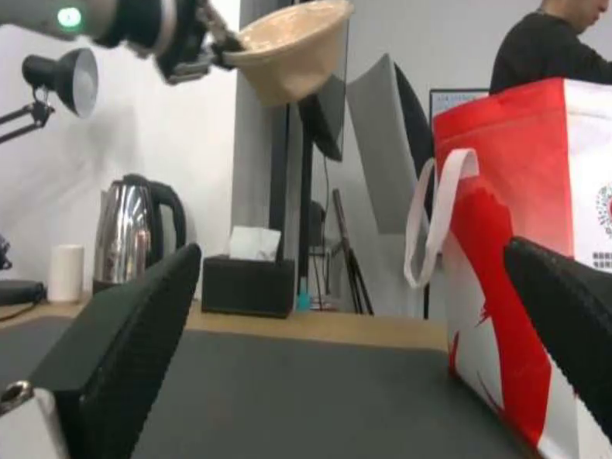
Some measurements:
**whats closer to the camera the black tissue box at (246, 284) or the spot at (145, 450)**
the spot at (145, 450)

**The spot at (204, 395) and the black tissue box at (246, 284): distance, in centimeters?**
39.1 centimeters

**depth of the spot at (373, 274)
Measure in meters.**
3.201 meters

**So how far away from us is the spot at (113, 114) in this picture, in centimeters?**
103.4 centimeters

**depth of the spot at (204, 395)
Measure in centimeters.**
48.5 centimeters

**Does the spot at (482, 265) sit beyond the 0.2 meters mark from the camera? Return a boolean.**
true

